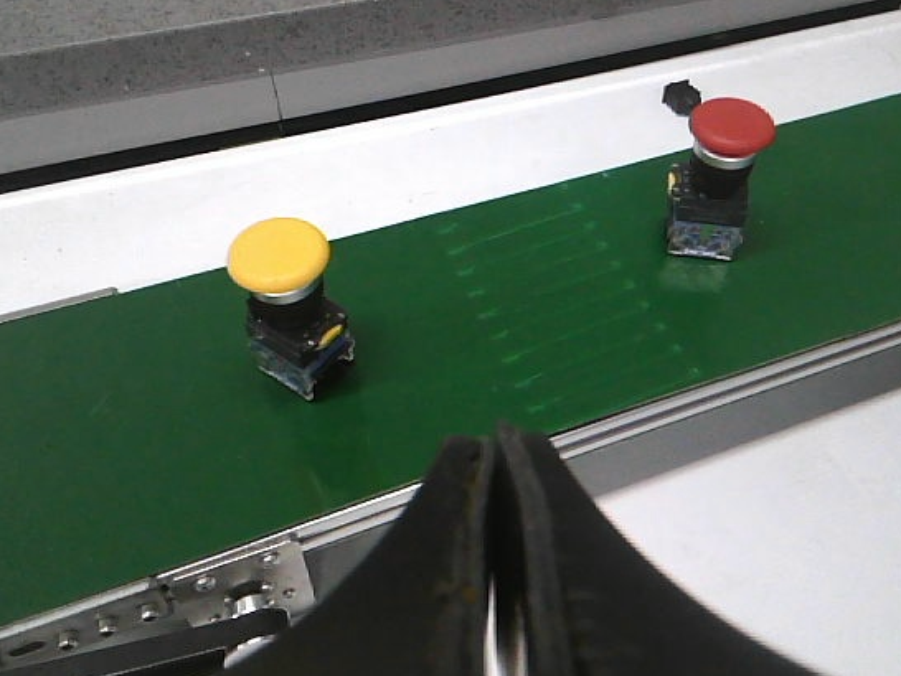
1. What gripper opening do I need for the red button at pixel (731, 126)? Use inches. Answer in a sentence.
A gripper closing on the red button at pixel (731, 126) needs an opening of about 1.4 inches.
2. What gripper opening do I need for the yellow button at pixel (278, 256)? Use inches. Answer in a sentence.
A gripper closing on the yellow button at pixel (278, 256) needs an opening of about 1.4 inches.
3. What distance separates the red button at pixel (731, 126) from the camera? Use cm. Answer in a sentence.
The red button at pixel (731, 126) appears at a camera distance of 36.0 centimetres.
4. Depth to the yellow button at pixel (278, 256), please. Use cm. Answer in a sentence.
The range from the camera to the yellow button at pixel (278, 256) is 30.2 centimetres.
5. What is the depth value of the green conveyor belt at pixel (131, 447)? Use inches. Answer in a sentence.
The camera is separated from the green conveyor belt at pixel (131, 447) by 13.3 inches.
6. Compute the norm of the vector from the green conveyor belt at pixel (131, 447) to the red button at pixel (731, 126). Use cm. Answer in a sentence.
The real-world distance between the green conveyor belt at pixel (131, 447) and the red button at pixel (731, 126) is approximately 29.2 centimetres.
